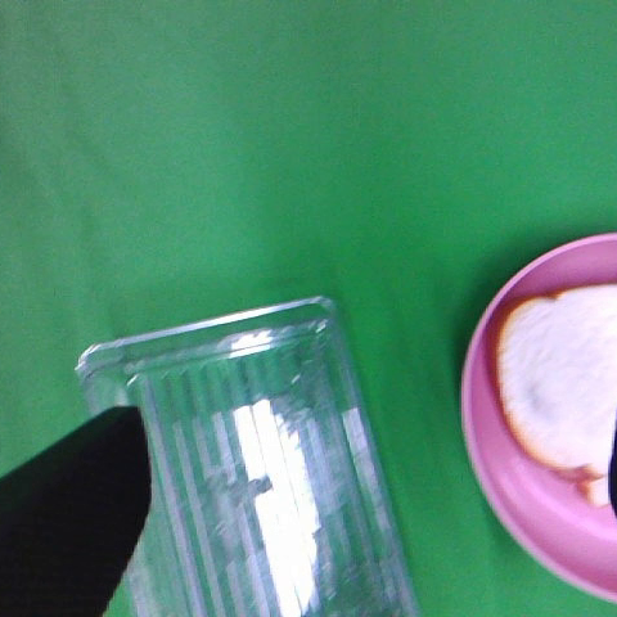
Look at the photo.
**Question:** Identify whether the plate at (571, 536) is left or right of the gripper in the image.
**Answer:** right

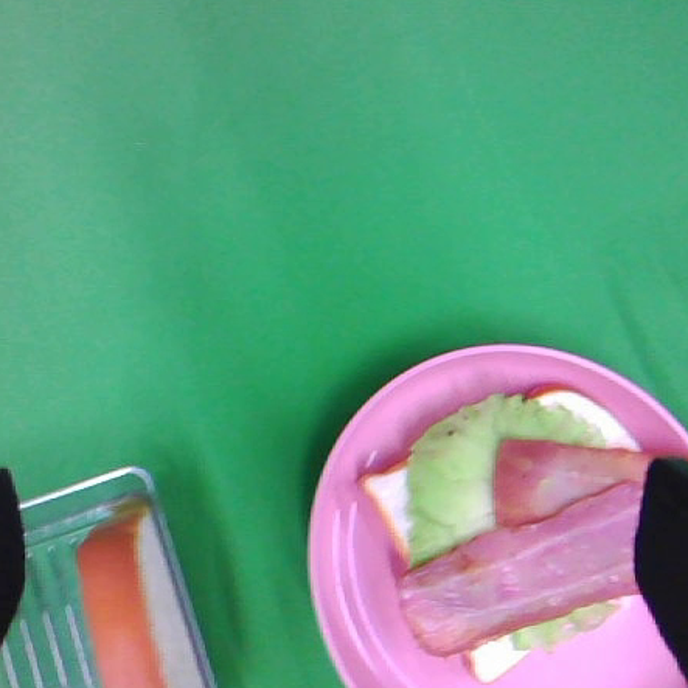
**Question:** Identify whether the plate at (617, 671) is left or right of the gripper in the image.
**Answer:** right

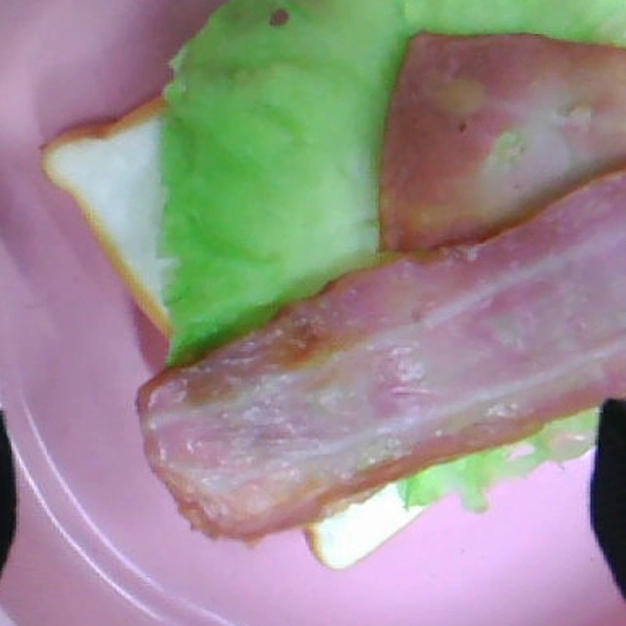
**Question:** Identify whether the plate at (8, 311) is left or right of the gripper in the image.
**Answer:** left

